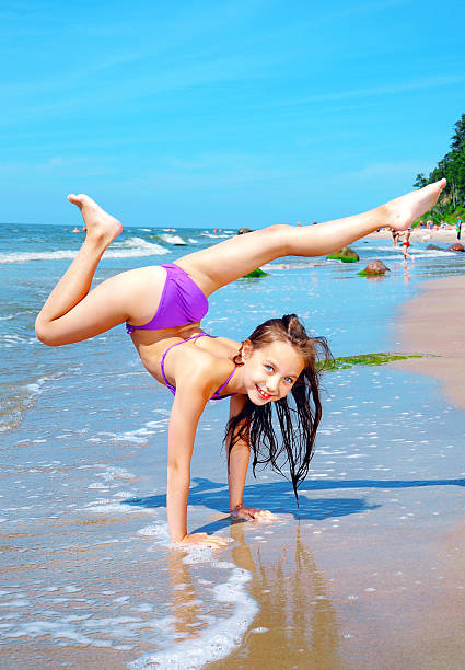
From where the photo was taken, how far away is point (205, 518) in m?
3.96

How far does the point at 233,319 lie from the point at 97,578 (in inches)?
401

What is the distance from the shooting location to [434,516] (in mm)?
3461

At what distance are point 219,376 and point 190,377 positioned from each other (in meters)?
0.16

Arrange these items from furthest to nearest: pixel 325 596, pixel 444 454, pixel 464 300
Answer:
pixel 464 300
pixel 444 454
pixel 325 596

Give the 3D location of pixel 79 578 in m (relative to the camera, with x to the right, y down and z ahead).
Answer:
(-0.64, 1.02, 3.03)

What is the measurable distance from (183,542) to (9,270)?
2921 cm

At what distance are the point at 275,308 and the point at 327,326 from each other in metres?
3.90

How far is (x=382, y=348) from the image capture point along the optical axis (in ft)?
28.0

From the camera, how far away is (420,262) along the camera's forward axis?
32.2 meters

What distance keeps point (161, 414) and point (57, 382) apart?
209cm

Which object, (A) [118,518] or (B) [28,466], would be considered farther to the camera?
(B) [28,466]

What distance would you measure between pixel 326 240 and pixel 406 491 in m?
1.40

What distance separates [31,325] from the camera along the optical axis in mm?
13008

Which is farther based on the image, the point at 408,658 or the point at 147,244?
the point at 147,244

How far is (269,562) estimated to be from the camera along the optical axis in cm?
312

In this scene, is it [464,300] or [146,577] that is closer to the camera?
[146,577]

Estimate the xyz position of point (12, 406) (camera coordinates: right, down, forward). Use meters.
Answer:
(-2.03, 0.66, 6.71)

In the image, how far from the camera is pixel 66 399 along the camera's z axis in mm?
7035

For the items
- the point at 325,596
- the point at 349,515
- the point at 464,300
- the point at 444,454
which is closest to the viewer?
the point at 325,596

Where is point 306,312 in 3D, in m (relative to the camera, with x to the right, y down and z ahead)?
(1.37, -0.41, 13.41)

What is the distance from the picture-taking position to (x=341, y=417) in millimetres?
5562

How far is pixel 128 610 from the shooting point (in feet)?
8.72
